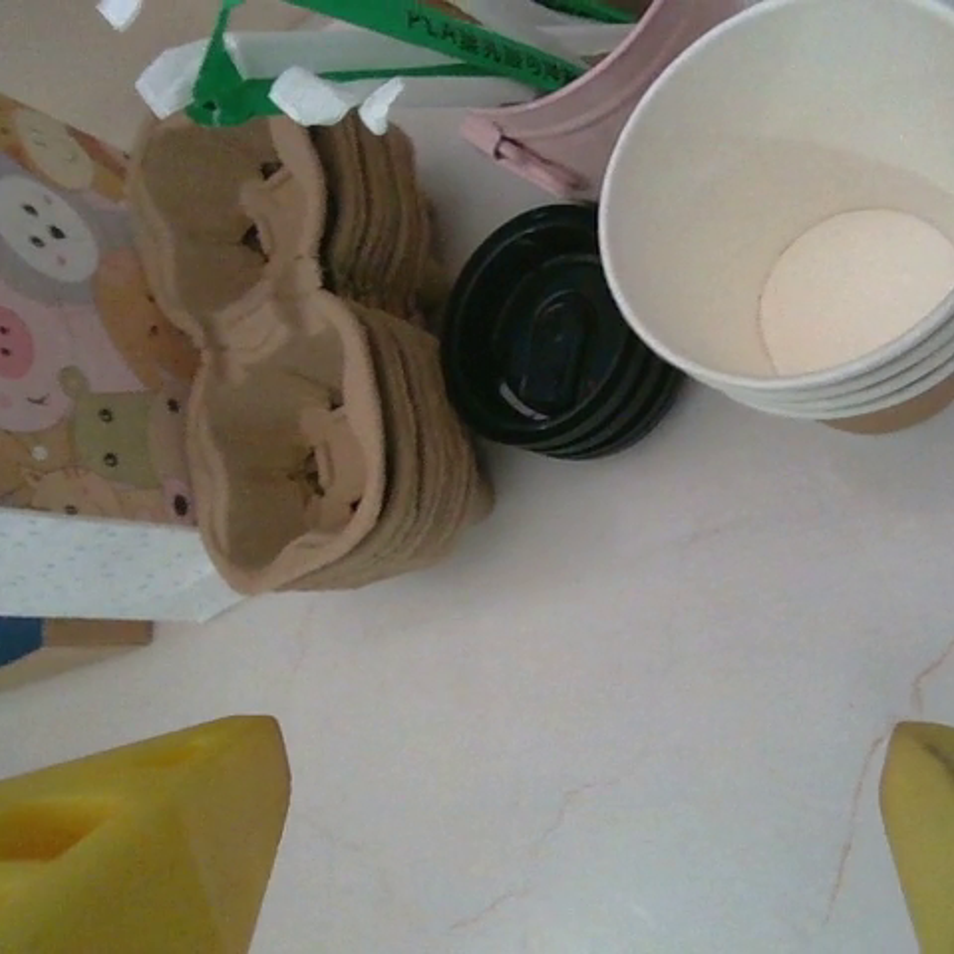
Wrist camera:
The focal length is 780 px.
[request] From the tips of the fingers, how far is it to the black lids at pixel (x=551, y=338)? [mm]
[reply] 234
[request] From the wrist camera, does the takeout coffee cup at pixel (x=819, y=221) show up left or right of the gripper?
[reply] right
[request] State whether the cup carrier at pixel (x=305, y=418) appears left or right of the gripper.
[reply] left
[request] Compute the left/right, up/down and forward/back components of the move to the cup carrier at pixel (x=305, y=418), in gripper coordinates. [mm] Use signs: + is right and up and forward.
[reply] -120, -55, +238
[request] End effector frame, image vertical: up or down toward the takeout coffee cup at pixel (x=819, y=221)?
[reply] up
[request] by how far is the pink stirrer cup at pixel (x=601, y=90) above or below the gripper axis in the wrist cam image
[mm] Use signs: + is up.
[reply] +71
